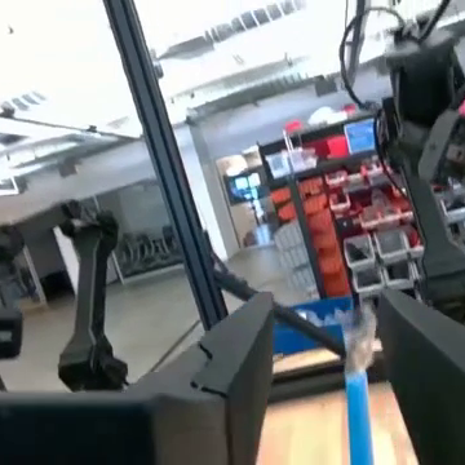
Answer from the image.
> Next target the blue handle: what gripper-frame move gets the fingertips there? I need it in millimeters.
right: 11 millimetres; down: 38 millimetres; forward: 1 millimetre
